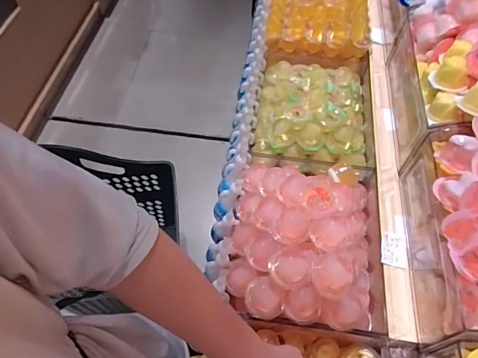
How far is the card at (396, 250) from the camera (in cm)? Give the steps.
Endpoints: (394, 233), (394, 267)
Actual size ≈ 5.6 cm
Apparent size = 267 - 233 = 34 px
Focal length ≈ 380 px
Distance from the camera = focal length × actual size / apparent size = 380 × 5.6 / 34 = 62.6 cm
